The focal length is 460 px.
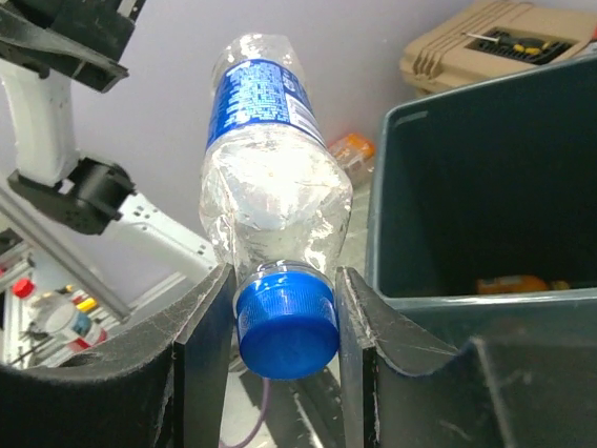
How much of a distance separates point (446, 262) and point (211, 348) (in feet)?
1.740

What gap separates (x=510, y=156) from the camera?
0.500 metres

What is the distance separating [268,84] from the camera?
220 mm

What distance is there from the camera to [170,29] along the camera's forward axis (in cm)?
77.8

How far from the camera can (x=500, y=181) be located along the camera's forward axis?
524mm

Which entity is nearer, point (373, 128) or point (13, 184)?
point (13, 184)

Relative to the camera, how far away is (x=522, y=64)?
0.676 meters

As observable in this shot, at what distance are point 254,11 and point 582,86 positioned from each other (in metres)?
0.583

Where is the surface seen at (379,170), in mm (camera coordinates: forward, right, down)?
(425, 76, -50)

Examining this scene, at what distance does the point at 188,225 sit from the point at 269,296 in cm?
87.3

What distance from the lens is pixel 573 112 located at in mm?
453

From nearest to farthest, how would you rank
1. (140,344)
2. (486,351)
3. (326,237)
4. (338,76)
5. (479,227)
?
(486,351), (140,344), (326,237), (479,227), (338,76)

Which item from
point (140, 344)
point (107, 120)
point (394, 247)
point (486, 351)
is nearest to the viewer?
point (486, 351)

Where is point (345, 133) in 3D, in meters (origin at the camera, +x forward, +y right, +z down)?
(1.026, 0.106, -0.205)

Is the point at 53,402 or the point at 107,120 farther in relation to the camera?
the point at 107,120

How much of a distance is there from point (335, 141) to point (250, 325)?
93.3cm

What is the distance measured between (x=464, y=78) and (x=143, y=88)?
1.824ft

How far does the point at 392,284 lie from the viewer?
1.226 feet

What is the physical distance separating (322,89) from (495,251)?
1.711ft

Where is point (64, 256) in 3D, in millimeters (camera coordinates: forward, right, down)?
(845, -431, 59)

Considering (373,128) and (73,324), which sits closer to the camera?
(73,324)

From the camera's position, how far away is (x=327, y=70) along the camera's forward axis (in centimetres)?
93.6

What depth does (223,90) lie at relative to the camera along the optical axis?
0.756 feet
